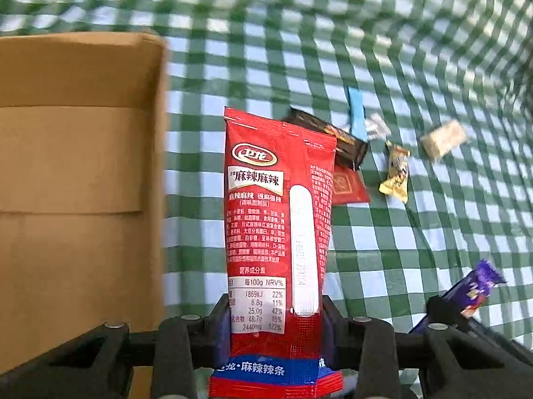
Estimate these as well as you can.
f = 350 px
Q: Along the camera's depth axis, is the red spicy-strip packet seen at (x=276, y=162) closer or farther than the cardboard box seen at (x=39, y=139)?
A: closer
Q: Is the red spicy-strip packet wider than a width of 8 cm?
A: no
Q: Measured against the red spicy-strip packet, does the cardboard box seen at (x=39, y=139) sit left or right in the frame?
A: left
